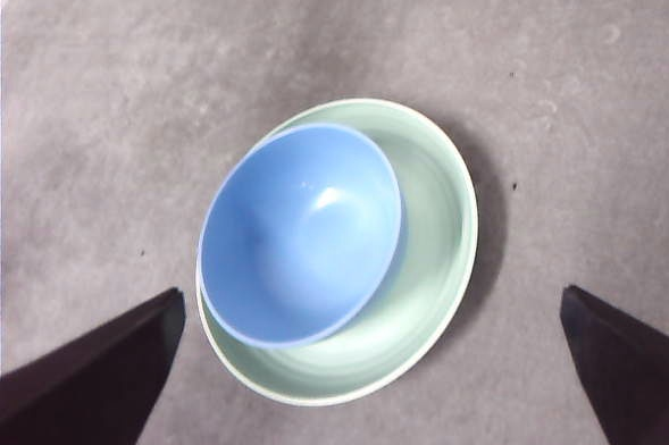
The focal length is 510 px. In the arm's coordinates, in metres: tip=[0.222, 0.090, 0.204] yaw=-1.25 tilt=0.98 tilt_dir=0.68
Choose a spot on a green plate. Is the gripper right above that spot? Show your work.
Green plate: pixel (346, 366)
Where the gripper would land: (533, 398)
Gap right in the image ≈ -0.107 m
Gap up in the image ≈ 0.022 m
Image right, in the arm's axes = (cos(yaw), sin(yaw)) = (cos(-1.25), sin(-1.25)) = (0.315, -0.949)
Image up, in the arm's axes = (-sin(yaw), cos(yaw)) = (0.949, 0.315)
Move = gap right × image right + gap up × image up = -0.107 × (0.315, -0.949) + 0.022 × (0.949, 0.315) = (-0.013, 0.108) m
Target = tip + move = (0.222, 0.090) + (-0.013, 0.108) = (0.209, 0.198) m
Distance to move = √((-0.013)² + 0.108²) = 0.109 m
Lined up (within 0.02 m)? 0.109 ≥ 0.02, so no
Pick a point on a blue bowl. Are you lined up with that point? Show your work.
Blue bowl: pixel (299, 238)
Where the gripper would land: (533, 398)
Gap right in the image ≈ -0.141 m
Gap up in the image ≈ 0.107 m
Image right, in the arm's axes = (cos(yaw), sin(yaw)) = (cos(-1.25), sin(-1.25)) = (0.315, -0.949)
Image up, in the arm's axes = (-sin(yaw), cos(yaw)) = (0.949, 0.315)
Move = gap right × image right + gap up × image up = -0.141 × (0.315, -0.949) + 0.107 × (0.949, 0.315) = (0.057, 0.168) m
Target = tip + move = (0.222, 0.090) + (0.057, 0.168) = (0.279, 0.258) m
Distance to move = √(0.057² + 0.168²) = 0.177 m
Lined up (within 0.02 m)? 0.177 ≥ 0.02, so no
